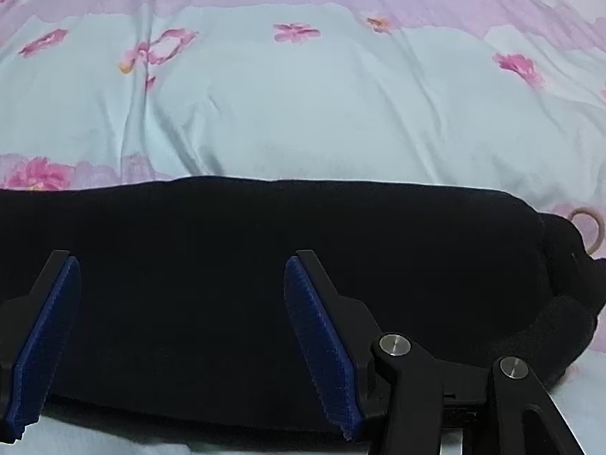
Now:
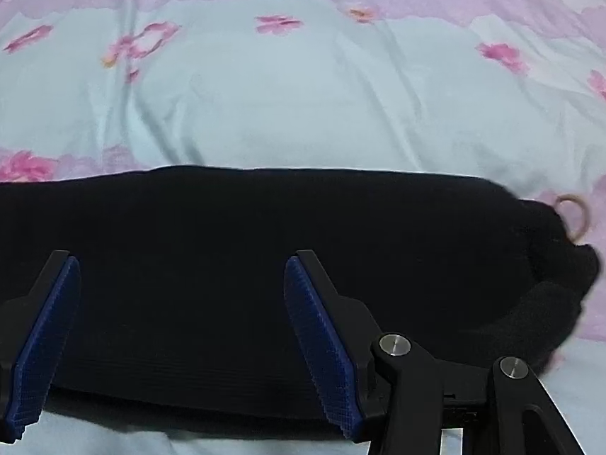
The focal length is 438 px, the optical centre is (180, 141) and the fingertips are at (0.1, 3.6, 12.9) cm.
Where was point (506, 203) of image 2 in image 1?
[522, 216]
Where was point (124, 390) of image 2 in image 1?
[132, 401]
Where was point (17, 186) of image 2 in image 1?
[32, 194]
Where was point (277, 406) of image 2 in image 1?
[290, 418]
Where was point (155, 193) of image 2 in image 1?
[167, 202]
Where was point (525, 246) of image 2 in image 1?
[542, 261]
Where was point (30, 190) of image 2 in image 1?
[44, 197]
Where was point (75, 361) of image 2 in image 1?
[79, 368]
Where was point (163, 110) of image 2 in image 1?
[181, 119]
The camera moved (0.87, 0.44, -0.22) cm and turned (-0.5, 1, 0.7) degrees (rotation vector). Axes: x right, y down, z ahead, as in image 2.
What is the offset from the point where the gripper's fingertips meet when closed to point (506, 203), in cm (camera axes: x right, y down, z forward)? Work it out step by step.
In image 1: (522, 216)
Lens distortion: too large to triangulate
Depth ≈ 20.6 cm
Right of the camera ≈ 19.4 cm
Down from the camera ≈ 3.7 cm
Offset = (right, down, depth) - fingertips = (19.4, 3.7, 20.6) - (0.1, 3.6, 12.9) = (19.3, 0.1, 7.7) cm
Between the fingers? no
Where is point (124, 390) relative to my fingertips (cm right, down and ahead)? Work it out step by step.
In image 1: (132, 401)
Lens distortion: too large to triangulate
Depth ≈ 16.7 cm
Right of the camera ≈ -2.4 cm
Down from the camera ≈ 10.8 cm
Offset = (right, down, depth) - fingertips = (-2.4, 10.8, 16.7) - (0.1, 3.6, 12.9) = (-2.5, 7.2, 3.8) cm
Between the fingers? no
